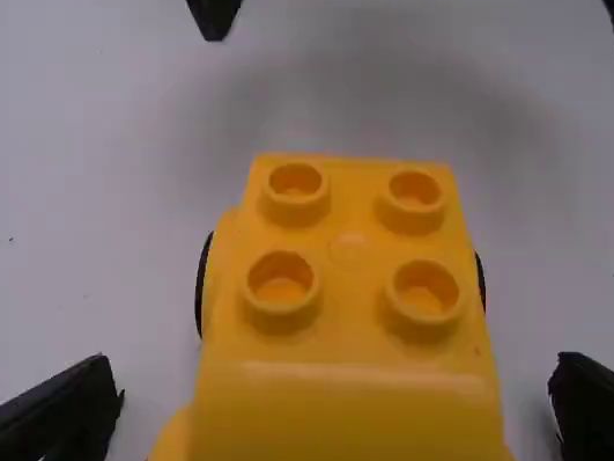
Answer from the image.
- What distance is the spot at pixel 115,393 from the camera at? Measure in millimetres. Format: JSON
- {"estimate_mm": 98}
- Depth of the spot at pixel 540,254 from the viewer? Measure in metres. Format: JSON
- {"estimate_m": 0.133}
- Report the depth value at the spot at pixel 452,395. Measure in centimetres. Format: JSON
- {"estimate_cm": 6.1}
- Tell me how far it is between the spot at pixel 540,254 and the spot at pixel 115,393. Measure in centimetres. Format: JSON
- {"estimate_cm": 11.9}
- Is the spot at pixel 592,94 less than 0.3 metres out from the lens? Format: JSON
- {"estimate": true}
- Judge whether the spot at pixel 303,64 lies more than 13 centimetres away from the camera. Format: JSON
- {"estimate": true}
